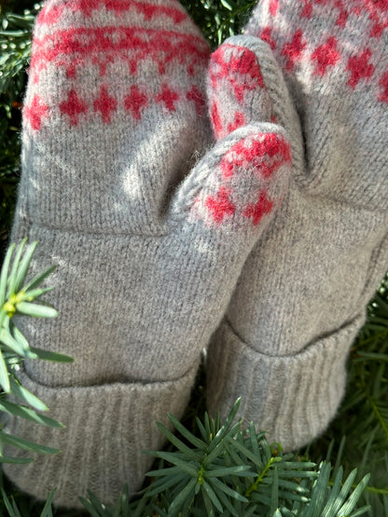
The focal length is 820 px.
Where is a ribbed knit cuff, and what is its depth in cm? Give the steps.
Pixel: (280, 385)
Opposite edges: (207, 385), (343, 383)
Span in the image = sqrt((343 - 207)^2 + (385 - 383)^2) = 136 px
Physical span ≈ 8.5 cm
Distance = focal length * physical span / span in the image = 820 * 8.5 / 136 = 51.2 cm
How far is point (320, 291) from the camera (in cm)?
48.1
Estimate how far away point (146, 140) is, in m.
0.452
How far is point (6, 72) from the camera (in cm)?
47.4
